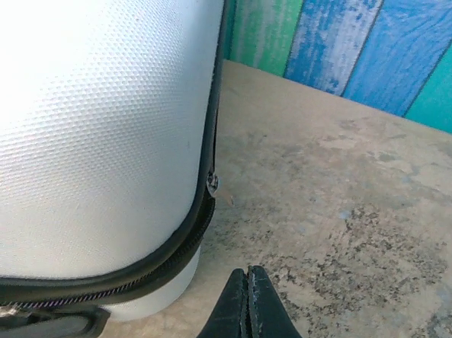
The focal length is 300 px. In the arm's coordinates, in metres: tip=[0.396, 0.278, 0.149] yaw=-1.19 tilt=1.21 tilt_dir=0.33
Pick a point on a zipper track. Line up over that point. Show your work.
Zipper track: pixel (51, 304)
Going straight down, the gripper lands: below the picture
Error right in the picture ≈ -0.073 m
Error up in the picture ≈ 0.000 m
Picture right, in the arm's axes = (cos(yaw), sin(yaw)) = (cos(-1.19), sin(-1.19)) = (0.372, -0.928)
Picture up, in the arm's axes = (-sin(yaw), cos(yaw)) = (0.928, 0.372)
Move = error right · picture right + error up · picture up = -0.073 · (0.372, -0.928) + 0.000 · (0.928, 0.372) = (-0.027, 0.068) m
Goal = tip + move = (0.396, 0.278) + (-0.027, 0.068) = (0.369, 0.346) m
Length of the move = √((-0.027)² + 0.068²) = 0.073 m
Already lined up (within 0.02 m)? 0.073 ≥ 0.02, so no
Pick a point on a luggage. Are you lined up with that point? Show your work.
Luggage: pixel (110, 84)
Going straight down, the gripper lands: below the picture
Error right in the picture ≈ -0.040 m
Error up in the picture ≈ 0.022 m
Picture right, in the arm's axes = (cos(yaw), sin(yaw)) = (cos(-1.19), sin(-1.19)) = (0.372, -0.928)
Picture up, in the arm's axes = (-sin(yaw), cos(yaw)) = (0.928, 0.372)
Move = error right · picture right + error up · picture up = -0.040 · (0.372, -0.928) + 0.022 · (0.928, 0.372) = (0.006, 0.045) m
Goal = tip + move = (0.396, 0.278) + (0.006, 0.045) = (0.402, 0.323) m
Length of the move = √(0.006² + 0.045²) = 0.045 m
Lined up (within 0.02 m)? 0.045 ≥ 0.02, so no
